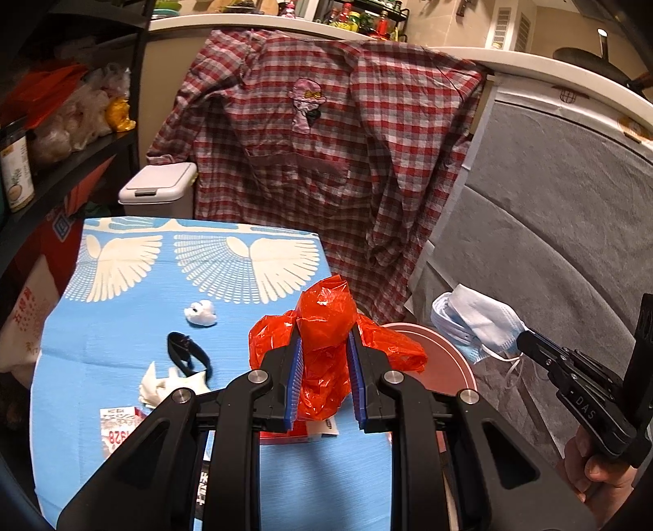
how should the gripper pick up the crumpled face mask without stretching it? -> pinch the fabric gently, not the loops
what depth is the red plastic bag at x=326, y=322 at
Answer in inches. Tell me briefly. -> The red plastic bag at x=326, y=322 lies at roughly 4.2 in from the camera.
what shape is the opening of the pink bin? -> round
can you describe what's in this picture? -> a black gripper holds a knotted orange-red plastic bag over a blue cloth-covered surface with small items on it, while a hand at the right uses another black gripper to hold a face mask near a pink bin, with a red checkered cloth hanging behind.
